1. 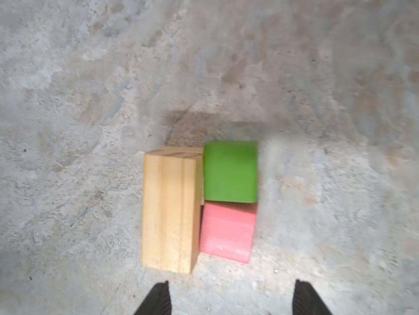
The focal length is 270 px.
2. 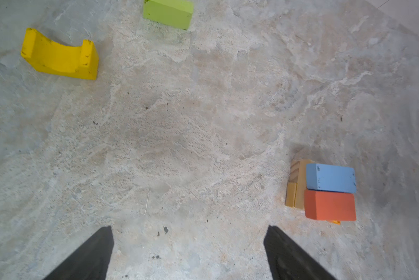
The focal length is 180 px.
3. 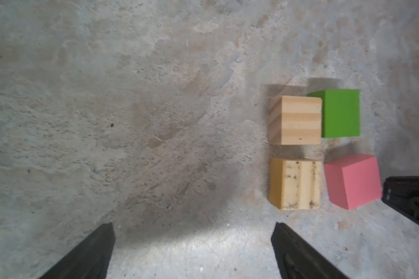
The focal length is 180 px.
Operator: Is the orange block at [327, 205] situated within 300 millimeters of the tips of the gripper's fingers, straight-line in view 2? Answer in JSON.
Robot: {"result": true}
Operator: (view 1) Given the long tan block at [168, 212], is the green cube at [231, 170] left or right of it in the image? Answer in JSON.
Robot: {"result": "right"}
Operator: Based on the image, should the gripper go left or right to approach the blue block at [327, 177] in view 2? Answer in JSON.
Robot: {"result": "right"}
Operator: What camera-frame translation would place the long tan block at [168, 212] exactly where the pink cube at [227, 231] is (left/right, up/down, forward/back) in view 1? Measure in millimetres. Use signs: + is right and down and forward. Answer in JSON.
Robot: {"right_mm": 31, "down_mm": 13, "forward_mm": 11}
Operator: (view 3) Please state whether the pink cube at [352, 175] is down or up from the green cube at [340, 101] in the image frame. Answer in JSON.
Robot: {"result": "down"}
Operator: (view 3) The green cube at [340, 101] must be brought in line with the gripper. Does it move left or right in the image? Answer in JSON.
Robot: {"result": "left"}
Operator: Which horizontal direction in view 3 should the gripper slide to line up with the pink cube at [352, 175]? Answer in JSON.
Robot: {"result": "right"}
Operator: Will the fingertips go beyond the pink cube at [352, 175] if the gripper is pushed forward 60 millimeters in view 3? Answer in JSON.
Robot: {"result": true}
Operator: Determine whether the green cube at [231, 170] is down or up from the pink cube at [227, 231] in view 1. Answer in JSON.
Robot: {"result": "up"}
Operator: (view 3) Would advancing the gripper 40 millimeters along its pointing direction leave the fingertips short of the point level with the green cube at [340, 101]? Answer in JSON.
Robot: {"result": true}
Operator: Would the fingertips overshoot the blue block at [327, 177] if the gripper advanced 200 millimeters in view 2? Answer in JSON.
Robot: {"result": true}
